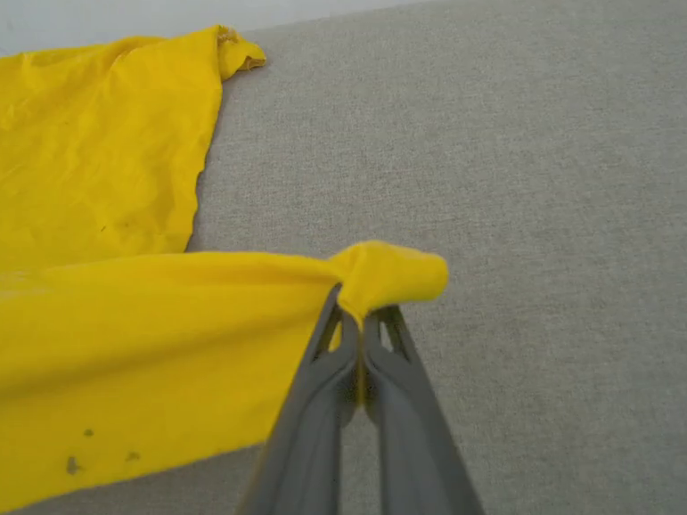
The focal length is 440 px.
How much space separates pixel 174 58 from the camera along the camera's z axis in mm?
316

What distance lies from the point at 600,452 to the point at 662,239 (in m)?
0.10

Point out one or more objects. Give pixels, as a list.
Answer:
- garment [18,273]

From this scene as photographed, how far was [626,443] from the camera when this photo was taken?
15.4 centimetres

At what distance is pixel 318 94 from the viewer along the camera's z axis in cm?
30.0

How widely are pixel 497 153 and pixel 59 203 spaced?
251mm

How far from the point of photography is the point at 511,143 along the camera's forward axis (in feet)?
0.80

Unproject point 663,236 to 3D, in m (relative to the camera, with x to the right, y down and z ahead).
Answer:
(0.148, -0.009, 0.194)

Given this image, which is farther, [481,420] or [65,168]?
[65,168]

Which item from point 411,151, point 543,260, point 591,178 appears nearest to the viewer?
point 543,260

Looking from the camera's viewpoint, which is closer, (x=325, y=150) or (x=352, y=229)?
(x=352, y=229)

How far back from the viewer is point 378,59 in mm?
320

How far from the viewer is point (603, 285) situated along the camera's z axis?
186 millimetres

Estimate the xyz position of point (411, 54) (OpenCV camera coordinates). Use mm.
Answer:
(50, -150, 316)

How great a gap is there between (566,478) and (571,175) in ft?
0.47

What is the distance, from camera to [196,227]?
0.24 meters

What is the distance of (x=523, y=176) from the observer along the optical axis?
22.7 cm

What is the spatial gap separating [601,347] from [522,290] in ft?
0.12
